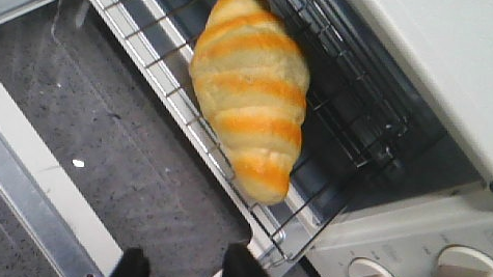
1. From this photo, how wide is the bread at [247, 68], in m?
About 0.071 m.
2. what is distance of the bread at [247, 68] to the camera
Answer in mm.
About 301 mm.
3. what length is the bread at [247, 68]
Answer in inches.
About 4.6 in.
